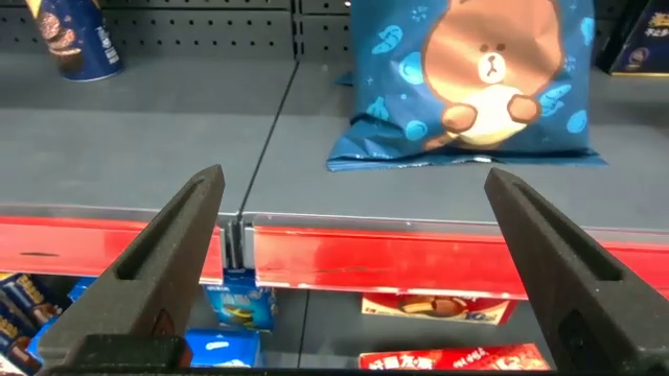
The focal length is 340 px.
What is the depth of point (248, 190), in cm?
24.0
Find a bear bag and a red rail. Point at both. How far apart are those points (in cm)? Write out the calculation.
Bear bag: pixel (481, 84), depth ≈ 22.7 cm
Red rail: pixel (418, 256), depth ≈ 21.3 cm
Offset across the image ≈ 12.2 cm
Depth offset = 22.7 − 21.3 = 1.4 cm
Straight-line distance = √(offset across the image² + depth offset²) = √(12.2² + 1.4²) = 12.3 cm
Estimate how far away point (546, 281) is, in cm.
8.9
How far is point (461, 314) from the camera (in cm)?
59.0
